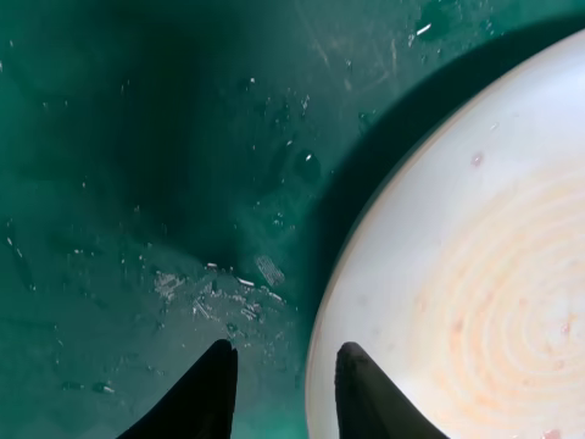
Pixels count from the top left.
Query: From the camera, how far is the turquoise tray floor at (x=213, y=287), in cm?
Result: ~11.5 cm.
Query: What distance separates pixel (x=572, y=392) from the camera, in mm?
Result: ~151 mm.
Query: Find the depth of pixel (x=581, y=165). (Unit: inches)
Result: ~4.7 in.
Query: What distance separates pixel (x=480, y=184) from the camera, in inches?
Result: ~4.5 in.
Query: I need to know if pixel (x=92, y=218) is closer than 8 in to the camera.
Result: Yes.
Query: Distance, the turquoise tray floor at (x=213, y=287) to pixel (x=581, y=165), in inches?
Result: ~4.6 in.
